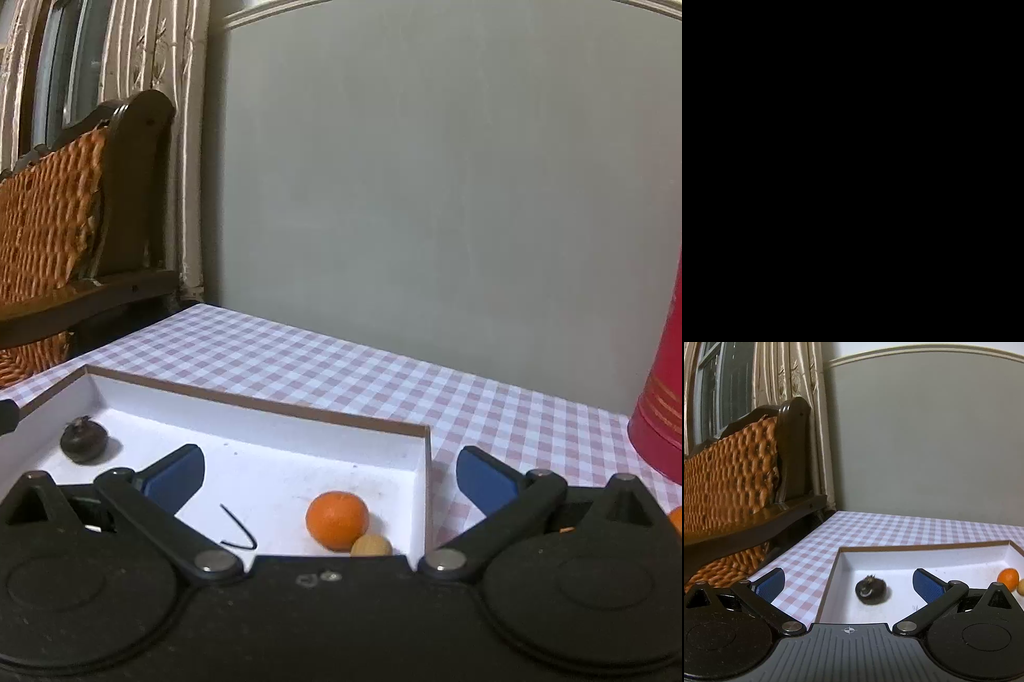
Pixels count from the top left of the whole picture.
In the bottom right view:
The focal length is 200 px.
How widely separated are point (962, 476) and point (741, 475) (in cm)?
71.6

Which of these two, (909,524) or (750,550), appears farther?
(750,550)

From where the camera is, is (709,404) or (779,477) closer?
(779,477)

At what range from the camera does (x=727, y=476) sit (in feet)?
2.061

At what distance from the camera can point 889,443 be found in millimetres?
583

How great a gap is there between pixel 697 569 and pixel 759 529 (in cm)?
16.8

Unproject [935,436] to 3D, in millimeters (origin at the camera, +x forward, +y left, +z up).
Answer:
(517, -244, 229)

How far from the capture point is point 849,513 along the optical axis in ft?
2.094

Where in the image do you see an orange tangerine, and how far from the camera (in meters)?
(1008,578), 0.214 meters

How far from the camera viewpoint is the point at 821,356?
0.528 meters

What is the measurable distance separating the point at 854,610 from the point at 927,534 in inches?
11.38

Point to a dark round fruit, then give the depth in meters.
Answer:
(870, 589), 0.242 meters

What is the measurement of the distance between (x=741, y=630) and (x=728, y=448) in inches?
31.49

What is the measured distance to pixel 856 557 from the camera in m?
0.318

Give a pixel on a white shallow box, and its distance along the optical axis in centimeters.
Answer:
(923, 547), 30.5 centimeters

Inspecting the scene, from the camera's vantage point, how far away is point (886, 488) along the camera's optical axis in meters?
0.631

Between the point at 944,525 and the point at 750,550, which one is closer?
the point at 944,525

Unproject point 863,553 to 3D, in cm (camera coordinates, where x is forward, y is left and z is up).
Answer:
(31.5, -1.6, -6.8)

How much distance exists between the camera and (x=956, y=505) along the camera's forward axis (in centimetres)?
54.8

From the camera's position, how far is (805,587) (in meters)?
0.289
